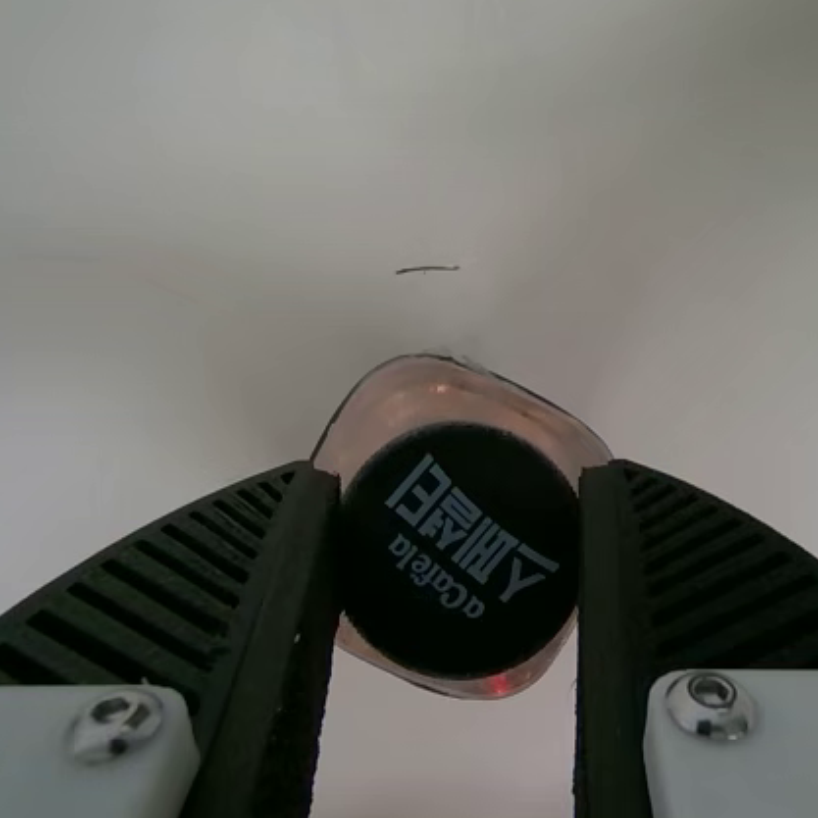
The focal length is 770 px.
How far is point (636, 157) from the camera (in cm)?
29.1
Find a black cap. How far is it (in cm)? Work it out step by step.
Position in the image: (460, 558)
Edge pixels: (459, 424), (459, 677)
Apparent size = 677 - 424 = 253 px
True size: about 3.9 cm
Depth = focal length * true size / apparent size = 770 * 3.9 / 253 = 11.9 cm
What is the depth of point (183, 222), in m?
0.27
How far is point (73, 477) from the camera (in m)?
0.27
